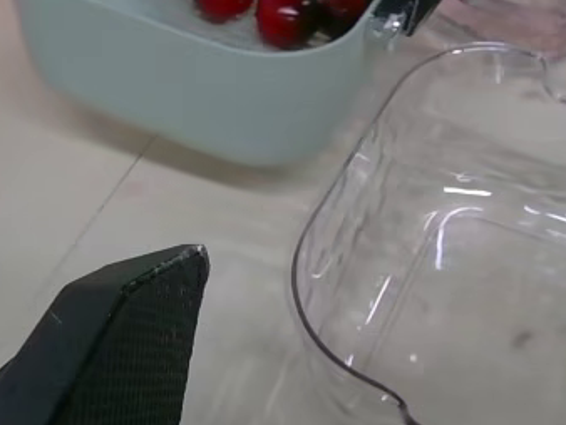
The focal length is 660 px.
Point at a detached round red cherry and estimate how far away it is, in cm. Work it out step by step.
Pixel: (287, 15)
Edge pixels: (257, 14), (320, 14)
Size in the image = 320 - 257 = 63 px
Real size ≈ 3.0 cm
Distance = focal length * real size / size in the image = 660 * 3.0 / 63 = 31.4 cm
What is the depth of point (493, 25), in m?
0.348
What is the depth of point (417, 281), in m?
0.271
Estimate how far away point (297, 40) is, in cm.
31.5
